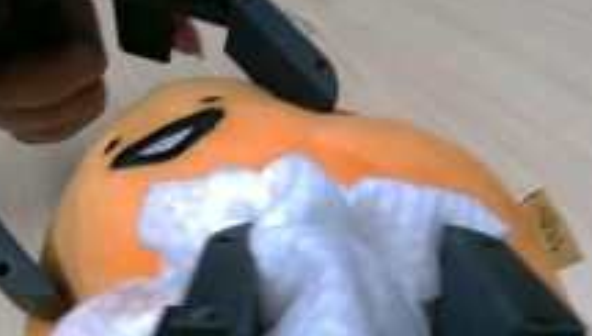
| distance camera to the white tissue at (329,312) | 7.5 cm |
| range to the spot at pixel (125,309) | 9.0 cm |
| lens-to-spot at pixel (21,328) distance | 22.9 cm |
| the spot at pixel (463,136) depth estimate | 26.4 cm |
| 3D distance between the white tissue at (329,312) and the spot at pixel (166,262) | 3.7 cm |
